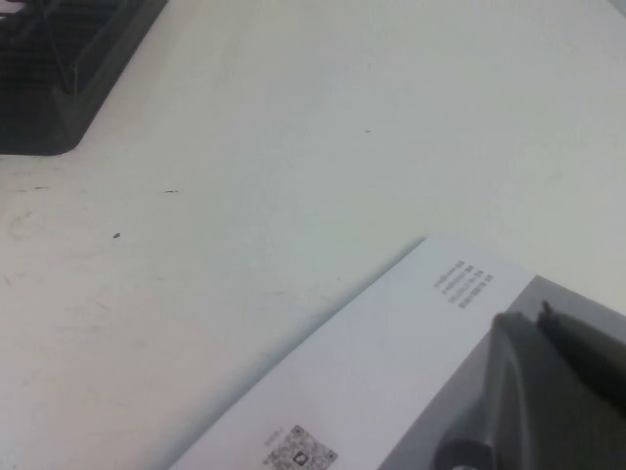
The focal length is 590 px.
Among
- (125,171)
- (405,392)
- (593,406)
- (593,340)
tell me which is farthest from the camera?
(125,171)

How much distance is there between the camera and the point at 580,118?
0.428 meters

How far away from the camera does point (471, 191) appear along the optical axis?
1.189ft

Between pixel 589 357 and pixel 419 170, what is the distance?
29.4cm

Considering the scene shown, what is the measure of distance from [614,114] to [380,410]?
0.319 meters

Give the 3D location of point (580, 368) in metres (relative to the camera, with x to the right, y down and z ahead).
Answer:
(0.042, 0.019, 0.091)

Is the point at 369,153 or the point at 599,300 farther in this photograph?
the point at 369,153

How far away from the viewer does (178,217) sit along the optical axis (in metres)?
0.344

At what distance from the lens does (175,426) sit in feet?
0.790

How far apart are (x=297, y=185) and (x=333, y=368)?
0.473 feet

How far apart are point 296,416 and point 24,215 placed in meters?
0.210

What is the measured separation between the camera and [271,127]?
0.421 meters

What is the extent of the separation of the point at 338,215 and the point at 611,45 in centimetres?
34.9

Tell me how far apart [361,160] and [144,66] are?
0.732 ft

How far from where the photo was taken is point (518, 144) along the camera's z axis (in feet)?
1.321

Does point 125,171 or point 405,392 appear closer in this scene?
point 405,392

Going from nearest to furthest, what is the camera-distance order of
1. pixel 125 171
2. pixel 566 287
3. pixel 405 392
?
1. pixel 405 392
2. pixel 566 287
3. pixel 125 171

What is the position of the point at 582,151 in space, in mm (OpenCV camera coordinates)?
(184, -60, 396)

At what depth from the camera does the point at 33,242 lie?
327mm

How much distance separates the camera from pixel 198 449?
22.5cm

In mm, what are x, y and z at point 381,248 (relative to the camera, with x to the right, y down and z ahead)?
(42, 4, 323)

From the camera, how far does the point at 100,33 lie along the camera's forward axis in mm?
462
